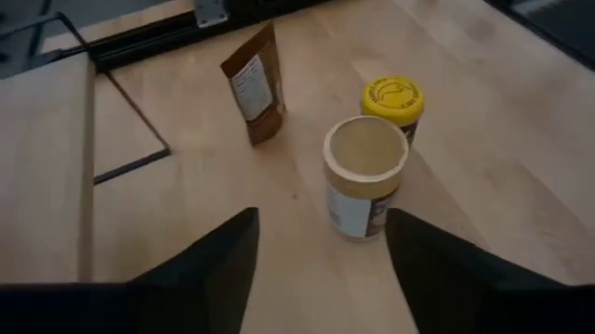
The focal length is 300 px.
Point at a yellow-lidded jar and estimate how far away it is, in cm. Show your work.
Position in the image: (393, 96)
Endpoints: (367, 84), (418, 118)
Apparent size = sqrt((418 - 367)**2 + (118 - 84)**2) = 61 px
True size ~ 4.8 cm
Depth = focal length * true size / apparent size = 300 * 4.8 / 61 = 23.6 cm
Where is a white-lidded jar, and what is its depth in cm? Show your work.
Position in the image: (366, 147)
Endpoints: (326, 178), (401, 178)
Apparent size = 401 - 326 = 75 px
True size ~ 5.1 cm
Depth = focal length * true size / apparent size = 300 * 5.1 / 75 = 20.4 cm
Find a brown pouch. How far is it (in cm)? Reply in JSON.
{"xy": [251, 68], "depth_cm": 29.1}
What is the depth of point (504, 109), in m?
0.349
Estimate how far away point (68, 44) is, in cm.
56.0
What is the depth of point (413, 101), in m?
0.229
